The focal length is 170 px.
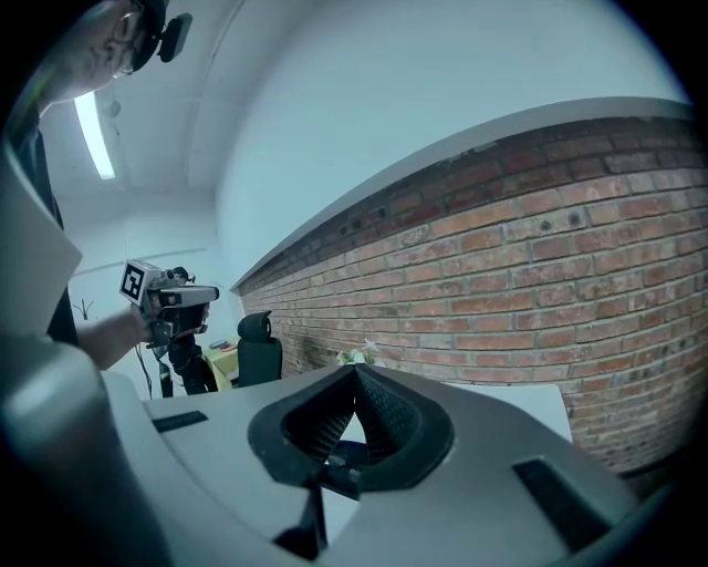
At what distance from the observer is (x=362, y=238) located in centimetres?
63.3

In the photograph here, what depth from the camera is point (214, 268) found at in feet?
6.750

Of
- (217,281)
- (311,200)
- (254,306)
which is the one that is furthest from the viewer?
(217,281)

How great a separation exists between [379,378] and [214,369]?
178.1cm

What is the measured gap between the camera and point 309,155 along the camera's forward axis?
52.7 centimetres

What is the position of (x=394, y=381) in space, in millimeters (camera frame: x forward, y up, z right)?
(78, -50, 20)

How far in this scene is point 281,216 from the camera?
724 millimetres

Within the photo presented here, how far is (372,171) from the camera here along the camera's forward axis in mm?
392

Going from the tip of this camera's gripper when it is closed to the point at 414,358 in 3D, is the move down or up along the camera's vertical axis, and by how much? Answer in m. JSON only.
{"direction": "down", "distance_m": 0.226}

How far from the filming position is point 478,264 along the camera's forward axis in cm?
39.7

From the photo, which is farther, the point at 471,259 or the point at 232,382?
the point at 232,382

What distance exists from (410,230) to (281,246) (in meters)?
0.676

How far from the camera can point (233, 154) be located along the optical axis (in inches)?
46.66

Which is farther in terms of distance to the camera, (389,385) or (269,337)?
(269,337)

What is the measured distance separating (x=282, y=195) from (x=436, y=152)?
654 mm

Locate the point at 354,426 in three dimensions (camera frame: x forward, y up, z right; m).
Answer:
(0.413, -0.431, -0.003)

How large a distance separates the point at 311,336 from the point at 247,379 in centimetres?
48.8

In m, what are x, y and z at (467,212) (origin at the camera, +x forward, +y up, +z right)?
(0.387, 0.196, 0.306)

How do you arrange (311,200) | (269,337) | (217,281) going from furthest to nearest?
(217,281)
(269,337)
(311,200)

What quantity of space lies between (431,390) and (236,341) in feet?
7.218

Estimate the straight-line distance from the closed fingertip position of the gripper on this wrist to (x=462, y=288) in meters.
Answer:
0.459

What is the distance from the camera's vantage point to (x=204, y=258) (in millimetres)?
1966

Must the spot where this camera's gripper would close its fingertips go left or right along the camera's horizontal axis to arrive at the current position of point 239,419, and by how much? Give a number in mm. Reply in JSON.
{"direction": "left", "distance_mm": 34}

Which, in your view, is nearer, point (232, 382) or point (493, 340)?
point (493, 340)

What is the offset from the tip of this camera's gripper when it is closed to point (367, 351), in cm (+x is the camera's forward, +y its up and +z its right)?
(46.9, -19.1, 5.1)

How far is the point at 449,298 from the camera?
1.527 ft

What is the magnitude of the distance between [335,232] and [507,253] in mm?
626
